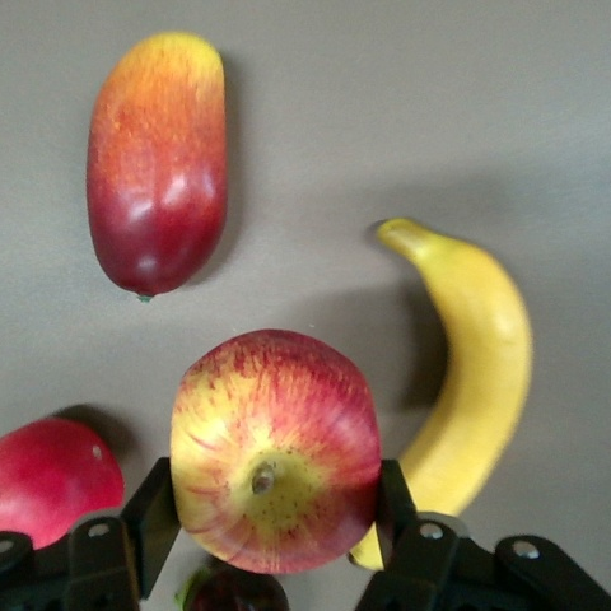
Operator: If you ran a tape measure from the lens to each object, which of the apple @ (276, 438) or the banana would give the smaller reading?
Robot: the apple
Operator: Which side edge, left or right, would the banana leave the frame through if it took the longest horizontal path out?
Robot: left
Operator: If someone accidentally deleted half the image and the banana survived, which half went, left or right?
Robot: left
Operator: To stretch a string straight from the camera to one object, which needs the longer string, the banana or the apple?
Robot: the banana
